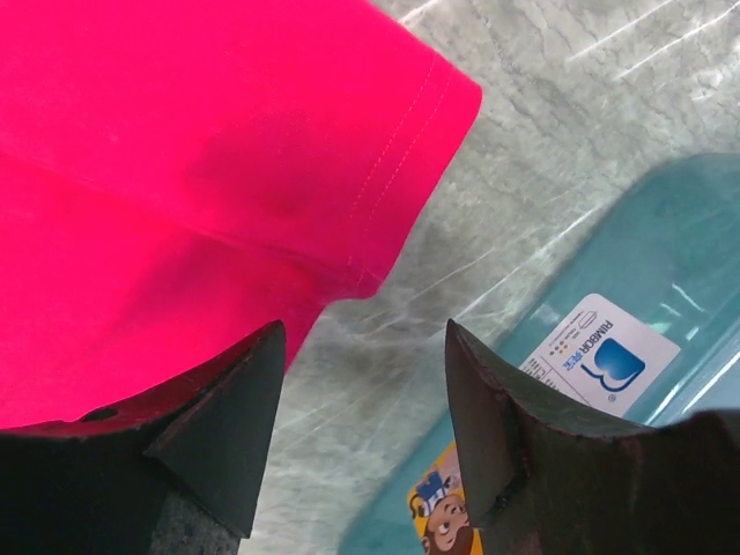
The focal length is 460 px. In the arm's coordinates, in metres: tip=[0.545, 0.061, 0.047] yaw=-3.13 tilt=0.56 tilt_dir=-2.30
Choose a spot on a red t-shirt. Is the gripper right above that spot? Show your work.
Red t-shirt: pixel (222, 168)
Going straight down, the gripper lands at: (340, 297)
Gap right in the picture ≈ -0.035 m
Gap up in the picture ≈ 0.054 m
Picture right, in the arm's axes = (cos(yaw), sin(yaw)) = (cos(-3.13), sin(-3.13)) = (-1.000, -0.012)
Picture up, in the arm's axes = (-sin(yaw), cos(yaw)) = (0.012, -1.000)
Move = gap right × picture right + gap up × picture up = -0.035 × (-1.000, -0.012) + 0.054 × (0.012, -1.000) = (0.036, -0.054) m
Target = tip + move = (0.545, 0.061) + (0.036, -0.054) = (0.581, 0.007) m
Length of the move = √(0.036² + (-0.054)²) = 0.065 m
Lined up (within 0.02 m)? 0.065 ≥ 0.02, so no
